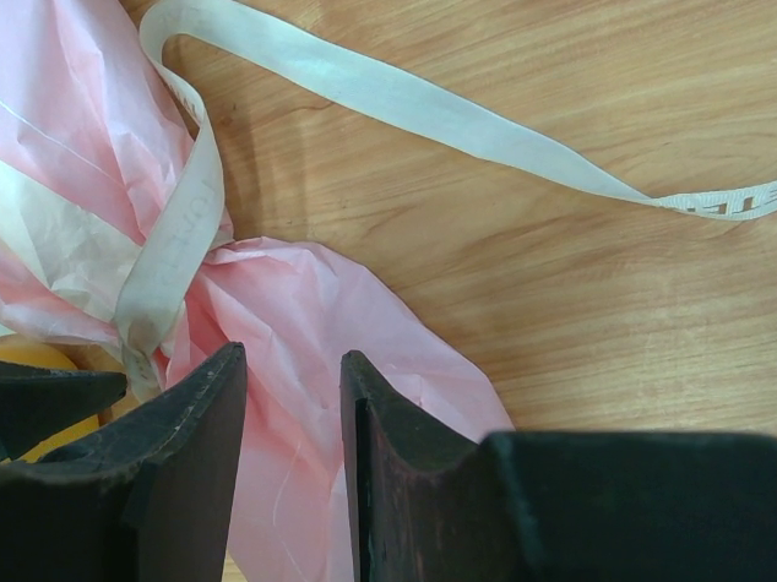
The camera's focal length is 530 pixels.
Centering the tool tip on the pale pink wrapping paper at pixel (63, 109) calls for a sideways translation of 115 mm left.
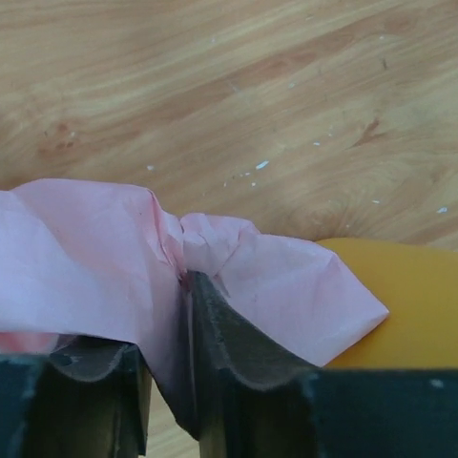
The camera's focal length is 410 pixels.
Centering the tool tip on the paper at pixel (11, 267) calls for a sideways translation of 45 mm left.
